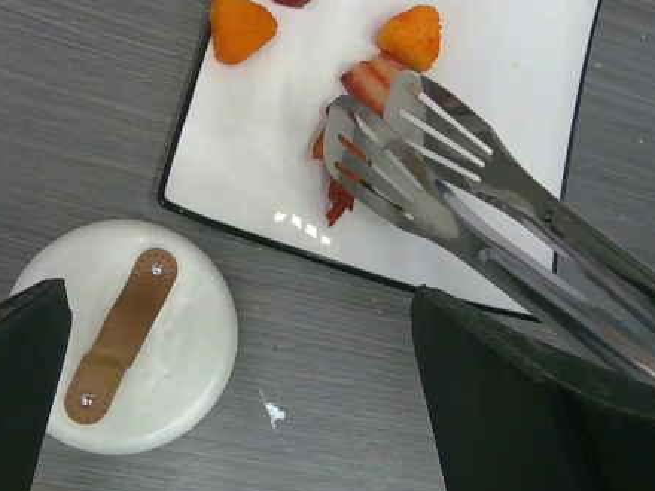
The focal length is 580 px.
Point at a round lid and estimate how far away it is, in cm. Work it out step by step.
Location: (176, 378)
Edge pixels: (103, 222), (160, 445)
Size in the image = sqrt((160 - 103)**2 + (445 - 222)**2) = 230 px
Actual size ~ 10.4 cm
Depth = focal length * actual size / size in the image = 580 * 10.4 / 230 = 26.2 cm
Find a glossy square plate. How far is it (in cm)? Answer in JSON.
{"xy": [517, 6], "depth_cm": 33.8}
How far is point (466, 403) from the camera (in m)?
0.112
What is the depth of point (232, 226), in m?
0.280
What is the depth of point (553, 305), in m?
0.195
